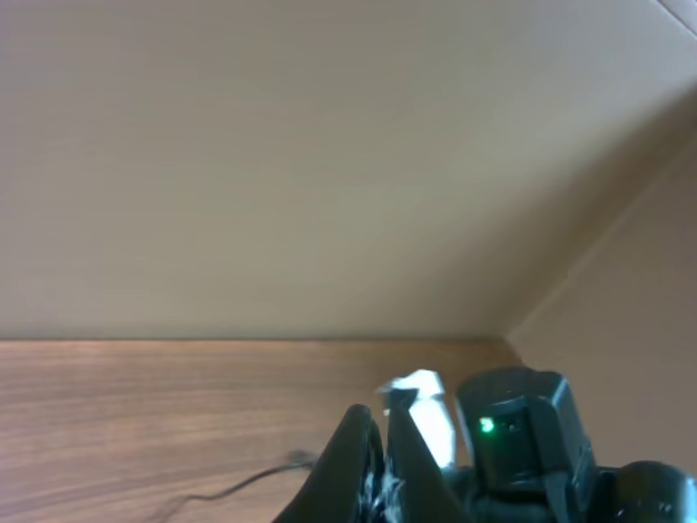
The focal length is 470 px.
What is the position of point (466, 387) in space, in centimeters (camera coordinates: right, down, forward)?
(7.5, 7.9, 29.2)

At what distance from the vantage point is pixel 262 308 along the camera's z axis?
0.819 meters

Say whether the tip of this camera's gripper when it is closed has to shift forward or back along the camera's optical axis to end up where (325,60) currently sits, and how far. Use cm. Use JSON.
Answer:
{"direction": "forward", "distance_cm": 46.2}

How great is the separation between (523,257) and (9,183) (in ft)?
2.837

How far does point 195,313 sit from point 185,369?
89 millimetres

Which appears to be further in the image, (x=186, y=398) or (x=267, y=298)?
(x=267, y=298)

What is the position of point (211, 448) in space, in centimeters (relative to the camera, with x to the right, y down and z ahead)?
(-19.2, 26.3, 67.7)

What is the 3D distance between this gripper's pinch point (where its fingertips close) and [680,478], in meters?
0.269

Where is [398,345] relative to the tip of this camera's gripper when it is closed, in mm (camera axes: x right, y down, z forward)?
(102, 144, 903)

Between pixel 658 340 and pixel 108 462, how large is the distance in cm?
93.7

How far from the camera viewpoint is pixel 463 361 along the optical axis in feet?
3.420

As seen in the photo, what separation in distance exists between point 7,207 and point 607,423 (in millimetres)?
1066

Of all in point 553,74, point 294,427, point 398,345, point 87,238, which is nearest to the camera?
point 87,238

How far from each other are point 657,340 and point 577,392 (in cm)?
21.0

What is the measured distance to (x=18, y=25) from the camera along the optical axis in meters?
0.445

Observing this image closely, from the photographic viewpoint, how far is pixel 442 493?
60mm

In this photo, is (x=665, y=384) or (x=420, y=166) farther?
(x=665, y=384)

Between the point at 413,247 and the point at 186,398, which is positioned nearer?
the point at 186,398

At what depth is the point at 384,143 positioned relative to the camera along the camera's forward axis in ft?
2.182

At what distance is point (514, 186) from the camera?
81.6 centimetres

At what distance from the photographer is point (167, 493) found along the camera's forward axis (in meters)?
0.610

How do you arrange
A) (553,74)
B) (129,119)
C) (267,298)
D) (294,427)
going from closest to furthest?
(129,119) → (553,74) → (294,427) → (267,298)

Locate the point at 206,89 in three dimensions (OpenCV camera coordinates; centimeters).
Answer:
(-15.7, -19.2, 53.7)

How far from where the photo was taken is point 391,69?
590mm

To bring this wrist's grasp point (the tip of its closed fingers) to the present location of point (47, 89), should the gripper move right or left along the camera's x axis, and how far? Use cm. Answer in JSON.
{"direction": "left", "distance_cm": 30.4}

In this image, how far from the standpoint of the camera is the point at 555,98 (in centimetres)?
70.9

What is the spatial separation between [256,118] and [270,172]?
80 mm
